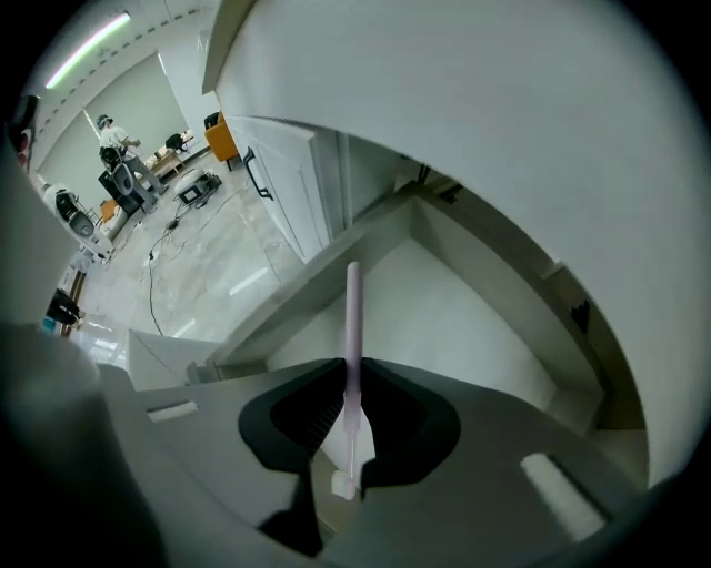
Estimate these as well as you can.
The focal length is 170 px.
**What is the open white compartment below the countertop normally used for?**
Storing things

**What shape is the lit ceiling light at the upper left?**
Long and straight, like a bar

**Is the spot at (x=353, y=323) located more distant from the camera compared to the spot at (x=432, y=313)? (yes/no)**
no

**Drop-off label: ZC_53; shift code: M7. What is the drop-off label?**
ZC_53

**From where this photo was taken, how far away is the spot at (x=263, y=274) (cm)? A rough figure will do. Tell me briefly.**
Depth: 75 centimeters.

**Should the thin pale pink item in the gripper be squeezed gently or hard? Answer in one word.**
Gently

